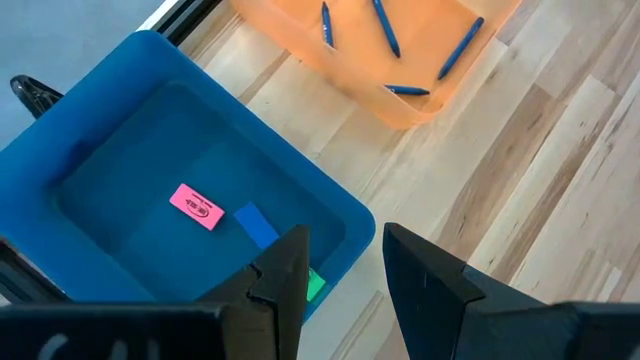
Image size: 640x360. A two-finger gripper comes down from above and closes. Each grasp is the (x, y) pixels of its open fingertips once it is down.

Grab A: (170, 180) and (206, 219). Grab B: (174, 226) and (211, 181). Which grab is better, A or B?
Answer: B

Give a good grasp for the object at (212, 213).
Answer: [[184, 226], [213, 188]]

